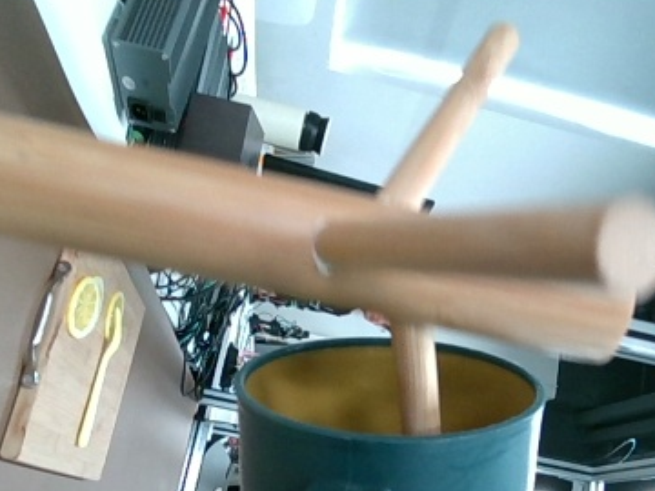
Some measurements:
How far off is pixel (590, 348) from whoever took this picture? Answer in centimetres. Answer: Roughly 14.4 cm
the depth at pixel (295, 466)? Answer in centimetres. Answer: Roughly 15.0 cm
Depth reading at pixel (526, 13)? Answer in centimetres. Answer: Roughly 295.5 cm
